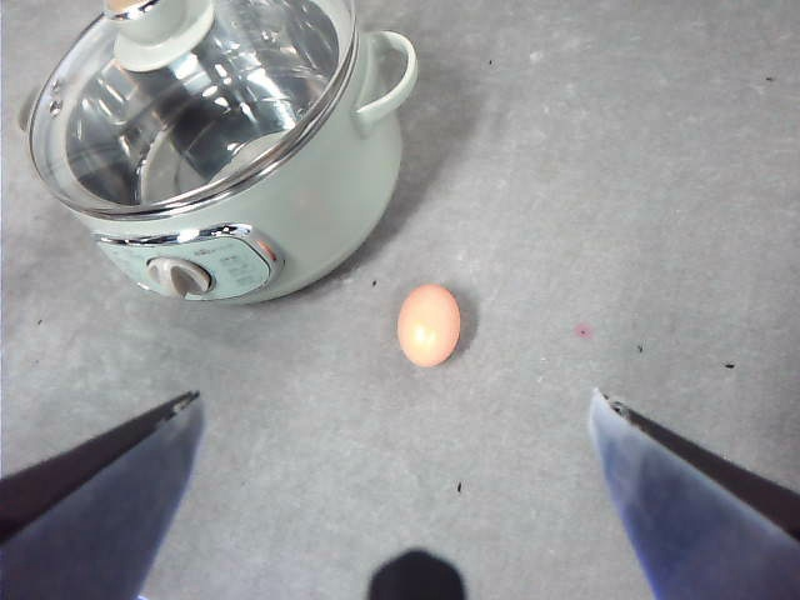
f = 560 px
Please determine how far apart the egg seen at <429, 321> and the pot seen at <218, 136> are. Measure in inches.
About 10.4in
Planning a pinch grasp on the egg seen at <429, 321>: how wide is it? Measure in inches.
About 1.6in
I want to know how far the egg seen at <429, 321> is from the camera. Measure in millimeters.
About 371mm
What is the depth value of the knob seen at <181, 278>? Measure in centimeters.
About 36.9cm
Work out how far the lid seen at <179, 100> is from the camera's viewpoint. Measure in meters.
About 0.466m
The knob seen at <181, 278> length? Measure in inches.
About 1.6in
